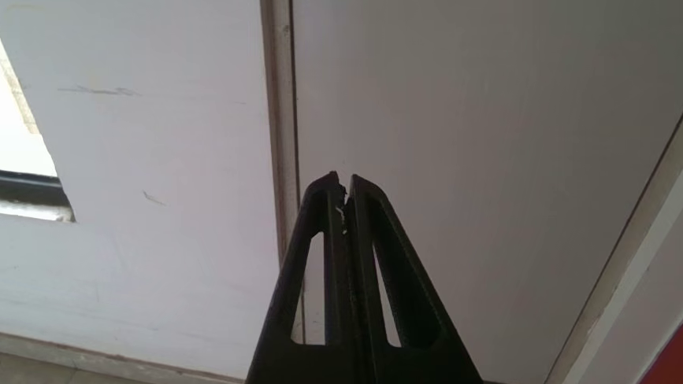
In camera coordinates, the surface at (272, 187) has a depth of 805 millimeters.
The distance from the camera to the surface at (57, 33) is 690 millimeters.
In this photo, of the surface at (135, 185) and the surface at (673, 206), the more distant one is the surface at (135, 185).
